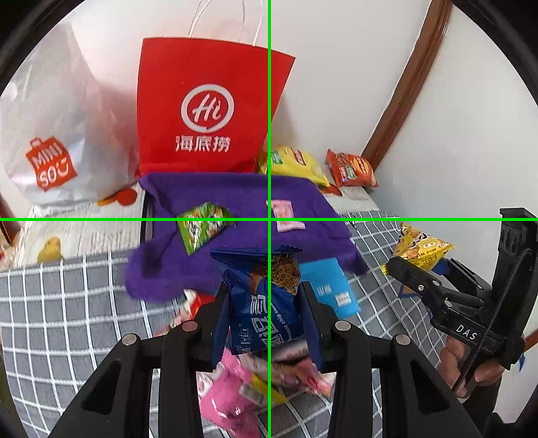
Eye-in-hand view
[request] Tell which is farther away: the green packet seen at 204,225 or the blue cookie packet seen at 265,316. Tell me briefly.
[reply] The green packet is further away.
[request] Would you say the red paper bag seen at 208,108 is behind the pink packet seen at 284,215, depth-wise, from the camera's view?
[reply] Nope.
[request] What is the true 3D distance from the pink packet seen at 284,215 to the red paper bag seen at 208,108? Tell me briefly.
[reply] I'd say 8.7 inches.
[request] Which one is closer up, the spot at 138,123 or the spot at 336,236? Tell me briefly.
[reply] I'd say the spot at 138,123.
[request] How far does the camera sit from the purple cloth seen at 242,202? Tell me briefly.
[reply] Approximately 14.9 inches.
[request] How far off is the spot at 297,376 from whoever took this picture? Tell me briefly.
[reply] I'd say 7.4 inches.
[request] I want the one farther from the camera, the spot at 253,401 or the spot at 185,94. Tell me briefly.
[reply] The farther one is the spot at 185,94.
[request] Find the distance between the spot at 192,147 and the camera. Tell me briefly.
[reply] 12.6 inches, roughly.
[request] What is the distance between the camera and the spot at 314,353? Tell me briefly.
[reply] Estimated at 2.8 inches.
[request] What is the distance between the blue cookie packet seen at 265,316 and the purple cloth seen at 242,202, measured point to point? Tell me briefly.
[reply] Looks like 11.8 inches.
